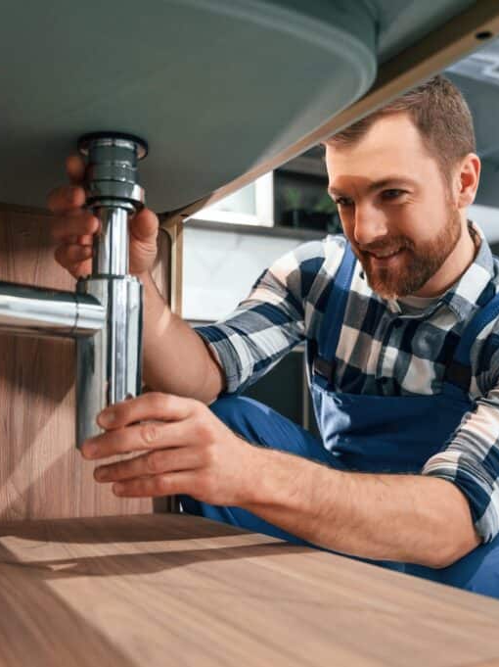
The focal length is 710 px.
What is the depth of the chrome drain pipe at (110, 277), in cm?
48.0
